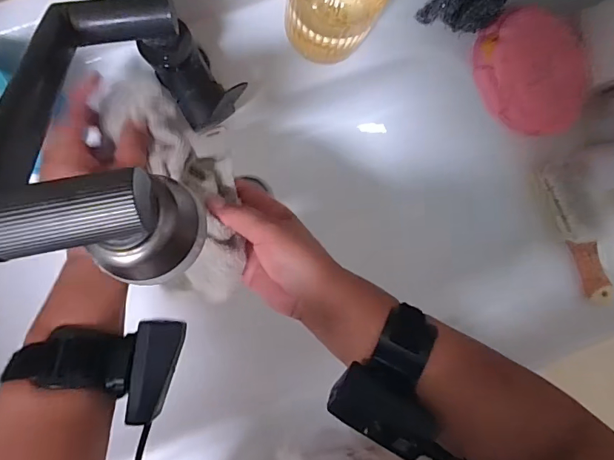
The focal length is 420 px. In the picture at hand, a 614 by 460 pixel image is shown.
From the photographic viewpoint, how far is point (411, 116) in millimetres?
467

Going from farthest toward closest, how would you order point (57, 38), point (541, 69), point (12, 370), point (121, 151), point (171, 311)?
point (171, 311)
point (541, 69)
point (121, 151)
point (12, 370)
point (57, 38)

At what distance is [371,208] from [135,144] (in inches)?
11.28

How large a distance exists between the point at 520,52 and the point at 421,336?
273mm

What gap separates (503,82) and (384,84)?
13.2 cm

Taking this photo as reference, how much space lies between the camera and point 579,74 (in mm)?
366

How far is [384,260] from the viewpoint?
521mm

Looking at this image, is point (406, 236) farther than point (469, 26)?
Yes

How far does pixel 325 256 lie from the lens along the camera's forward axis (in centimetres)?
34.2

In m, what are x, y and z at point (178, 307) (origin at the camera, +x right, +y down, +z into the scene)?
(-0.137, 0.082, 0.463)

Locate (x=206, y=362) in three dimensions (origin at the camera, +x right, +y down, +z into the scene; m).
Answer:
(-0.106, 0.138, 0.458)

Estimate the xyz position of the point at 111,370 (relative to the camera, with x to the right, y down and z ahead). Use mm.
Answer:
(-133, 95, 299)

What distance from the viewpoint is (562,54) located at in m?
0.36

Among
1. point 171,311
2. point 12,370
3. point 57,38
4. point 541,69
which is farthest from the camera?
point 171,311

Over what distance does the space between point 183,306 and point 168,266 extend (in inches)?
10.94

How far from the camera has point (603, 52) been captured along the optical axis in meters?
0.35

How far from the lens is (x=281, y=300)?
34.1cm

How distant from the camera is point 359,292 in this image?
0.32m

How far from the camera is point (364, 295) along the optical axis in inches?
12.63

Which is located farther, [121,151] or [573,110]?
[573,110]

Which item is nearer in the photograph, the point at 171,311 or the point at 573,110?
the point at 573,110

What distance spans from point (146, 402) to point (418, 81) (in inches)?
15.56

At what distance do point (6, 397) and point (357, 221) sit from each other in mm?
375
